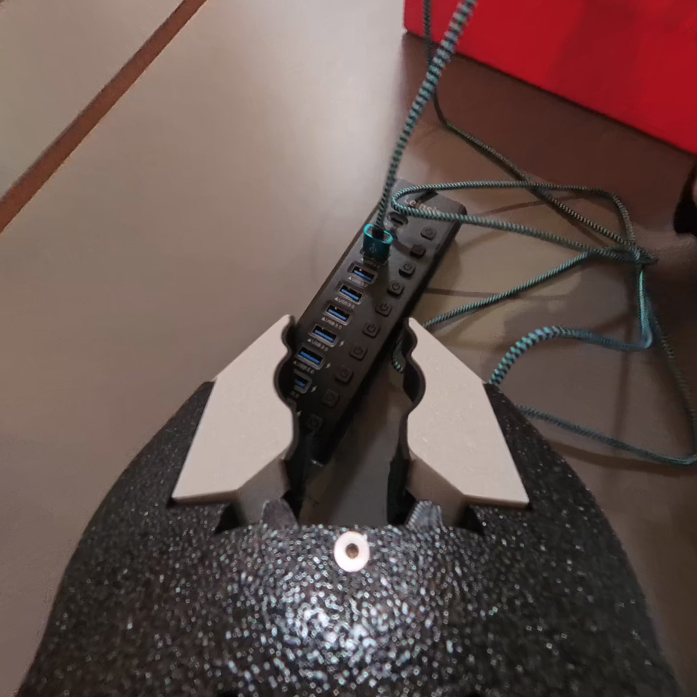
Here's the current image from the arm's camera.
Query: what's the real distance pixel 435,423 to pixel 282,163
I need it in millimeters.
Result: approx 219 mm
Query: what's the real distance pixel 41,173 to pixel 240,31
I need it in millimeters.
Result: approx 205 mm
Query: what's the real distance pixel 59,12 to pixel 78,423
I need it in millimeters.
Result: approx 383 mm
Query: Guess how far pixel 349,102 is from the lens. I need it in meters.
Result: I'd estimate 0.232 m.
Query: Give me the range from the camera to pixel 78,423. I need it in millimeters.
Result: Looks like 161 mm.
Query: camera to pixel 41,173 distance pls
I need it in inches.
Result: Roughly 8.4 in from the viewpoint.
